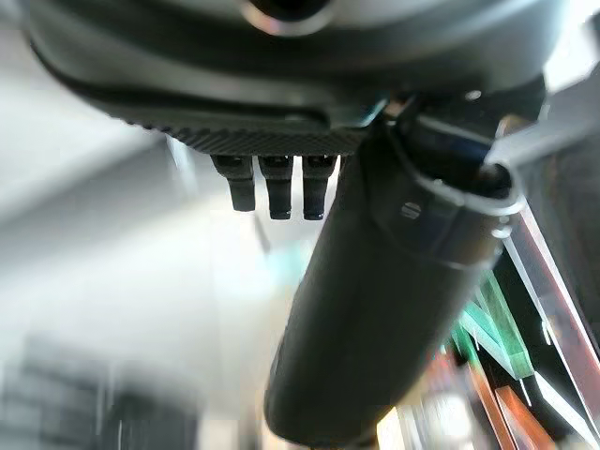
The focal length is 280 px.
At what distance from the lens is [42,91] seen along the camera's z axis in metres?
0.235

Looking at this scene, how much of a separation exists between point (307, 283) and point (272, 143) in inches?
1.82

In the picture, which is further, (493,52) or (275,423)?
(275,423)

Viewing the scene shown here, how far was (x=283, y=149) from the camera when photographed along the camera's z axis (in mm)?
71

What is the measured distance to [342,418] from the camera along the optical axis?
0.107 m

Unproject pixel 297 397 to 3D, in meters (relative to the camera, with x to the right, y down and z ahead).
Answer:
(-0.006, 0.062, 0.109)

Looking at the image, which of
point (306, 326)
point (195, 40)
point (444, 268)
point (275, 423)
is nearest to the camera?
point (195, 40)

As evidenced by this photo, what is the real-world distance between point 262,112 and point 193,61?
0.013 metres

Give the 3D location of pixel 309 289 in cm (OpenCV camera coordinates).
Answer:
(-0.1, 1.7, 9.0)

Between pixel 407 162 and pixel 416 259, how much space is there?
22mm

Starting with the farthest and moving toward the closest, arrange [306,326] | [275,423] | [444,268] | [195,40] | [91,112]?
[91,112], [275,423], [306,326], [444,268], [195,40]

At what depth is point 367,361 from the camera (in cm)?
8.7

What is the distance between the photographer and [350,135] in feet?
0.205

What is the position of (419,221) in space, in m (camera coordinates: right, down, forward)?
(0.022, -0.003, 0.060)

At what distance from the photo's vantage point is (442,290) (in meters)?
0.069

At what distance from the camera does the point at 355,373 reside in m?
0.091

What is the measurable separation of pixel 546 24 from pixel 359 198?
42 mm

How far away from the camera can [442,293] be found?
70 mm

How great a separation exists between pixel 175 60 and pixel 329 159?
64 millimetres

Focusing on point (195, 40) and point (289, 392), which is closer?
point (195, 40)

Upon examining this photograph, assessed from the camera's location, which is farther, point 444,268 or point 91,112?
point 91,112

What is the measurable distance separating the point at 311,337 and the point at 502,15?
8.7 centimetres

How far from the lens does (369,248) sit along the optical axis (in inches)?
2.64
